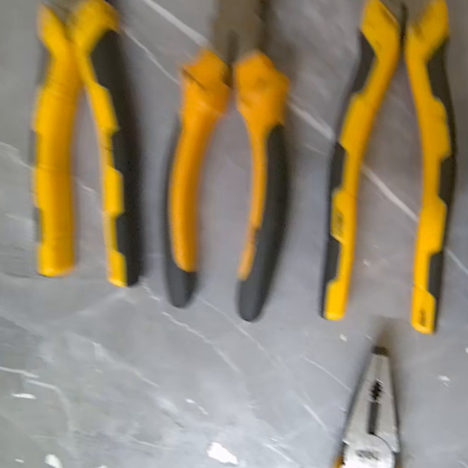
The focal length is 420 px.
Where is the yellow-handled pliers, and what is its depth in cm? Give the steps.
Pixel: (78, 19)
Endpoints: (38, 90), (127, 86)
Size in the image = √((127 − 38)² + (90 − 86)²) = 89 px
Real size ≈ 4.4 cm
Distance = focal length × real size ÷ size in the image = 420 × 4.4 ÷ 89 = 20.8 cm
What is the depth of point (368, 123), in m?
0.17
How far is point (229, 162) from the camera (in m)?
0.20
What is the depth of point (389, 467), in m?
0.19
